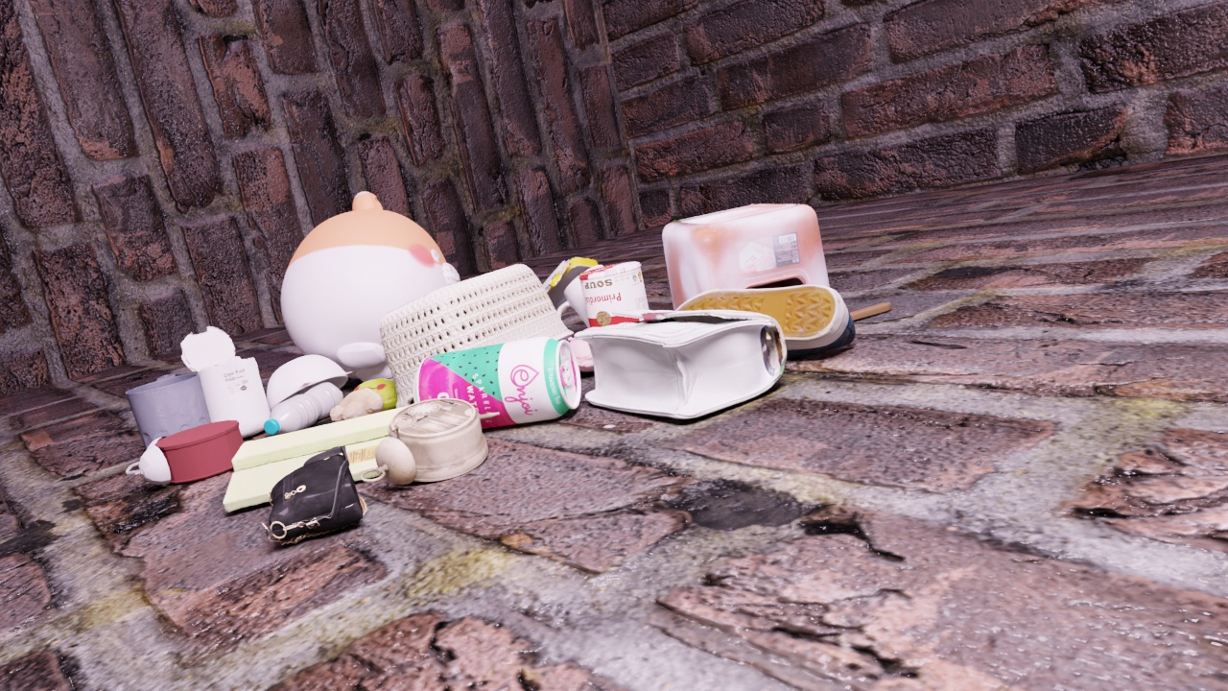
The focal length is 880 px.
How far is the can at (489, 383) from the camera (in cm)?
94.5
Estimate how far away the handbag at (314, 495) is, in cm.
74.9
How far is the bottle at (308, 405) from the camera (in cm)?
115.6
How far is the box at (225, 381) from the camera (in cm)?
118.3
